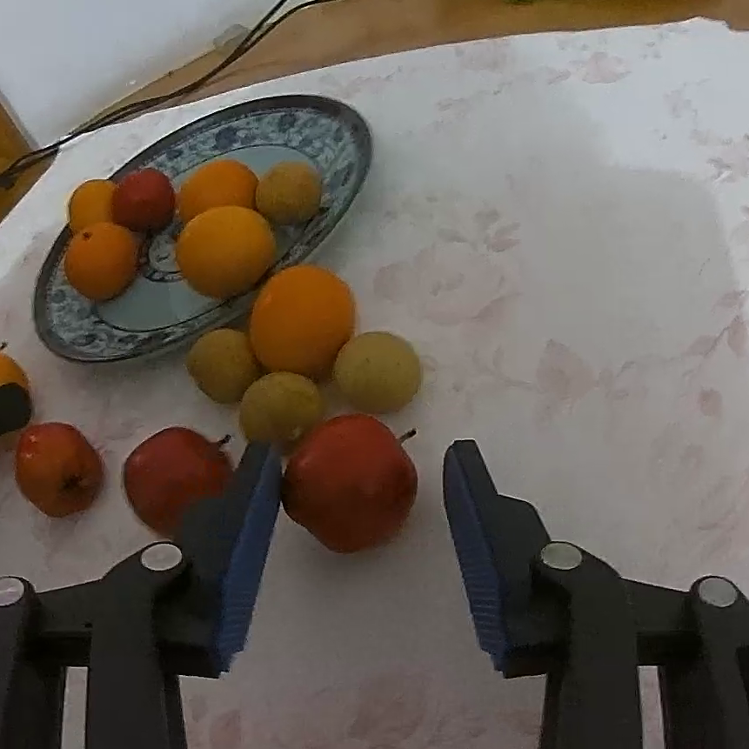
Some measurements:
Across, is the red apple seen at (351, 478) bigger than 0.5 inches? Answer yes or no. Answer: yes
As seen in the photo, which lies farther from the camera: the round blue-patterned ceramic plate or the red apple seen at (351, 478)? Answer: the round blue-patterned ceramic plate
